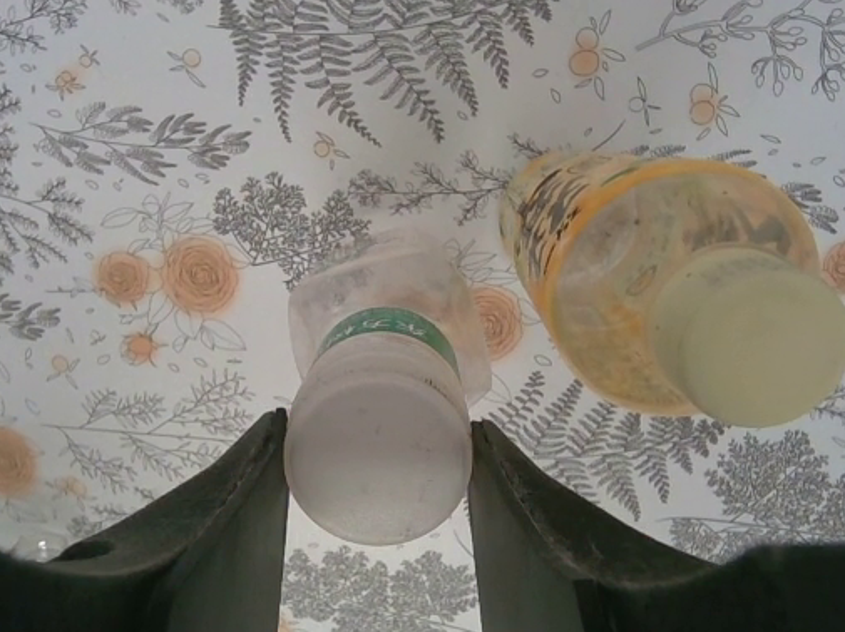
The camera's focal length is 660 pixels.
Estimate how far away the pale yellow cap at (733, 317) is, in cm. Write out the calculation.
Physical size ≈ 3.2 cm
Opposite edges: (688, 272), (818, 402)
Size in pixels = √((818 − 688)² + (402 − 272)²) = 184 px
Distance = focal length × physical size / size in pixels = 660 × 3.2 / 184 = 11.5 cm
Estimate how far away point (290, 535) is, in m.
0.081
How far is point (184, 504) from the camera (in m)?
0.094
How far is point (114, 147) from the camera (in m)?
0.324
